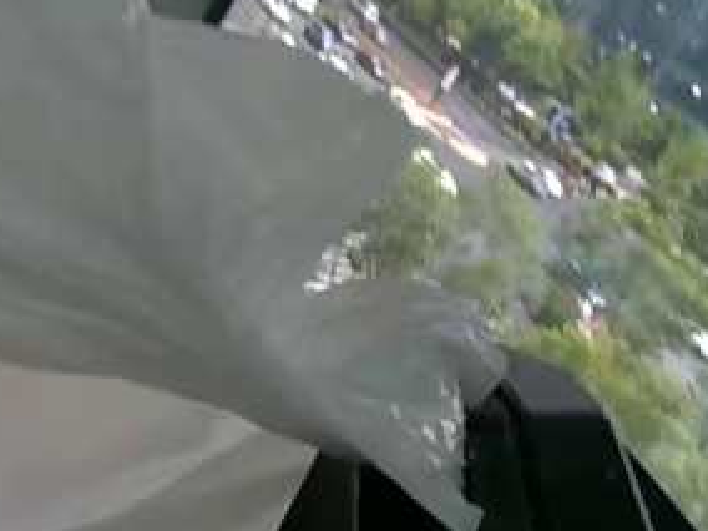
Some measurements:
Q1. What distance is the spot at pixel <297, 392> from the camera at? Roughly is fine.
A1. The spot at pixel <297, 392> has a depth from the camera of 3 inches.

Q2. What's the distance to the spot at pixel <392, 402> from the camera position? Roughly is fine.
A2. The estimated depth of the spot at pixel <392, 402> from the camera is 3 inches.

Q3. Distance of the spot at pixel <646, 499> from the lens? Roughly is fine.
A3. The spot at pixel <646, 499> is at a depth of 3 inches.

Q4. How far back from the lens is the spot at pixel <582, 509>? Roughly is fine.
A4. The range from the camera to the spot at pixel <582, 509> is 3 inches.

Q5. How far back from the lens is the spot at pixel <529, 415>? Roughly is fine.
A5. Relative to the camera, the spot at pixel <529, 415> sits at a depth of 3 inches.

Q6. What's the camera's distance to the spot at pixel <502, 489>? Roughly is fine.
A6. The distance between the camera and the spot at pixel <502, 489> comes out to 3 inches.

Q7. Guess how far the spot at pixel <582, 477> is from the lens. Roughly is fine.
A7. The depth at the spot at pixel <582, 477> is 3 inches.

